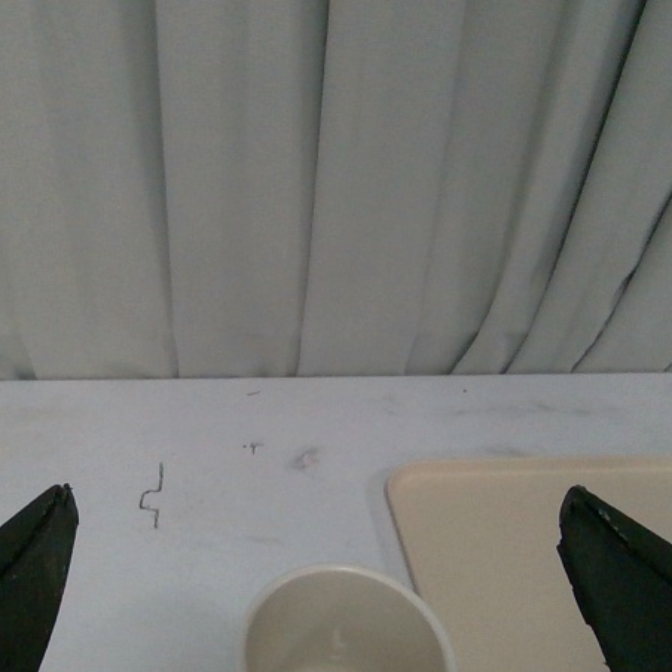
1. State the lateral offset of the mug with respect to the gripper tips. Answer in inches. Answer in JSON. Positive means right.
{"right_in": 1.7}
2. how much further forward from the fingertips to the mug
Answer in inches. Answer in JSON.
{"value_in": 5.1}
